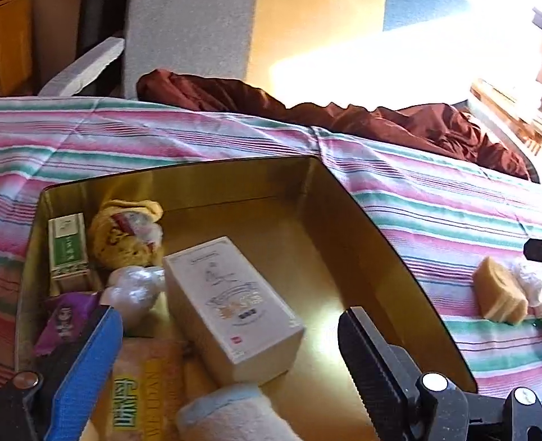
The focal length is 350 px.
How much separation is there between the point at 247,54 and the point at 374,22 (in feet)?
1.333

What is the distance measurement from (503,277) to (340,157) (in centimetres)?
27.6

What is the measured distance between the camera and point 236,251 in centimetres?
24.5

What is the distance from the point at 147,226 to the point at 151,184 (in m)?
0.063

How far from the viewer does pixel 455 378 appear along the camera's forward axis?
202 millimetres

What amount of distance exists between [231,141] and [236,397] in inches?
13.86

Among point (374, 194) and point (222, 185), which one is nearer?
point (222, 185)

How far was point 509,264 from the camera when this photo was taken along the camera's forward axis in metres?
0.382

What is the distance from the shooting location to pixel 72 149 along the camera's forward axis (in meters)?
0.394

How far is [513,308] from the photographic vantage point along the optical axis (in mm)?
290

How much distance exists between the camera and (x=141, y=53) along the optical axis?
0.895 m

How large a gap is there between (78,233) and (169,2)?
0.872 meters

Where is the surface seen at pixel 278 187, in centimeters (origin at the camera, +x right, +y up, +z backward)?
(0.8, 3.6, -36.8)

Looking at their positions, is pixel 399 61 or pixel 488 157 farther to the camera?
pixel 399 61

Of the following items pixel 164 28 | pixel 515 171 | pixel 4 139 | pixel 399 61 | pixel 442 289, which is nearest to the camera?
pixel 442 289

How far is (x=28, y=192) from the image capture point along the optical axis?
322mm

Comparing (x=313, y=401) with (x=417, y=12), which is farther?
(x=417, y=12)

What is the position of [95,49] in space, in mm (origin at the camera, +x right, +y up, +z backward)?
(-472, 478, -779)

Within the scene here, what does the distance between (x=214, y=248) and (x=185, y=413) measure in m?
0.118

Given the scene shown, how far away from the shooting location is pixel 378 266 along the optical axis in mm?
291

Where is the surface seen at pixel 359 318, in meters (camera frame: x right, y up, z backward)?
(0.028, -0.030, -0.101)

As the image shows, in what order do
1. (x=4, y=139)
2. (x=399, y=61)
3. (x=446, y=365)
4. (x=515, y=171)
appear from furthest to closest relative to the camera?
1. (x=399, y=61)
2. (x=515, y=171)
3. (x=4, y=139)
4. (x=446, y=365)

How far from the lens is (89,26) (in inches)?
34.45
